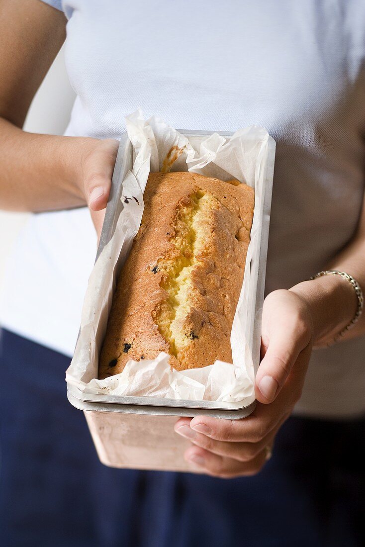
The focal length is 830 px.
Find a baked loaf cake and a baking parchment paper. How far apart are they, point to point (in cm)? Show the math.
Baked loaf cake: pixel (181, 274), depth: about 58.9 cm
Baking parchment paper: pixel (103, 280), depth: about 55.5 cm
Difference in the image plane: about 5.2 cm
Depth difference = 58.9 - 55.5 = 3.4 cm
Straight-line distance = sqrt(difference in the image plane^2 + depth difference^2) = sqrt(5.2^2 + 3.4^2) = 6.2 cm
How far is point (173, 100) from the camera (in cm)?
65.2
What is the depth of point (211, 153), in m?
0.645
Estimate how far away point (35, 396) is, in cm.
77.3
